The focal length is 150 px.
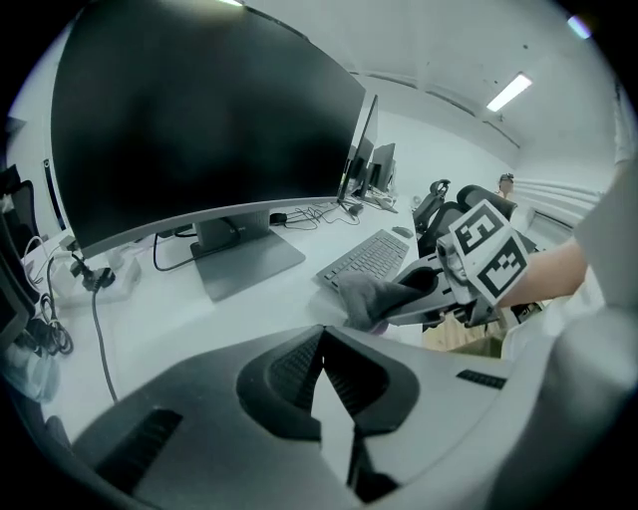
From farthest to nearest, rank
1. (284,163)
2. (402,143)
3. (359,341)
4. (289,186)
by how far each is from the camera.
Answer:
(402,143) → (289,186) → (284,163) → (359,341)

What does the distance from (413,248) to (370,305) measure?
499mm

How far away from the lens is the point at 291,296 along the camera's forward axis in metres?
0.259

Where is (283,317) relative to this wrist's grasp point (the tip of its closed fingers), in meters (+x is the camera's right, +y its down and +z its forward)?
(-0.067, 0.046, 0.112)

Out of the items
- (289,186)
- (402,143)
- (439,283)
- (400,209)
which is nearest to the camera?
(439,283)

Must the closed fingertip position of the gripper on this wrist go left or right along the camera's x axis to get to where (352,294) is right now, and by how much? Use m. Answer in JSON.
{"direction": "right", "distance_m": 0.033}

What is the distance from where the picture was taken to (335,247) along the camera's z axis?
433 millimetres

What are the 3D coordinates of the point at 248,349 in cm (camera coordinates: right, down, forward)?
(-3.8, 5.0, 6.7)

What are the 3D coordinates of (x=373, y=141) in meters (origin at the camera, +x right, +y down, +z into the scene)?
(0.299, -0.644, 0.718)

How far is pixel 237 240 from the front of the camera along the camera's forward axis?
31.8cm

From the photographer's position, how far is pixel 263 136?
7.56 inches

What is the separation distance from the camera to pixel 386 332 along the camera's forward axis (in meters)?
0.235

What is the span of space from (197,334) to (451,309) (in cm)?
33.6

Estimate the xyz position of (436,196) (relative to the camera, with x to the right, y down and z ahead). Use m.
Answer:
(0.986, -0.494, 1.058)

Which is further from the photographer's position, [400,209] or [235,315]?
[400,209]

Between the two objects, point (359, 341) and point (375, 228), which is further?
point (375, 228)

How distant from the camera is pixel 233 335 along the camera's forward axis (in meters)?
0.177

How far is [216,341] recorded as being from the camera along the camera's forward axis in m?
0.163

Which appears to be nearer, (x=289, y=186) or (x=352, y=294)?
(x=352, y=294)

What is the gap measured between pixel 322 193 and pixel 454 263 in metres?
0.324

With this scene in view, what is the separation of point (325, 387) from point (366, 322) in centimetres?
10.0

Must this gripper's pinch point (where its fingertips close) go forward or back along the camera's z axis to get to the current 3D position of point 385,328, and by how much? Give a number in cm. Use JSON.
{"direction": "forward", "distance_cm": 9.0}

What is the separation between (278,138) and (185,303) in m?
0.311

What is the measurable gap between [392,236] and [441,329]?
56.24 inches

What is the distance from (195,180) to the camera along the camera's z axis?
15.7 centimetres

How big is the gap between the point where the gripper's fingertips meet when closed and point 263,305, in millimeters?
161

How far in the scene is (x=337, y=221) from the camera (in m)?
0.607
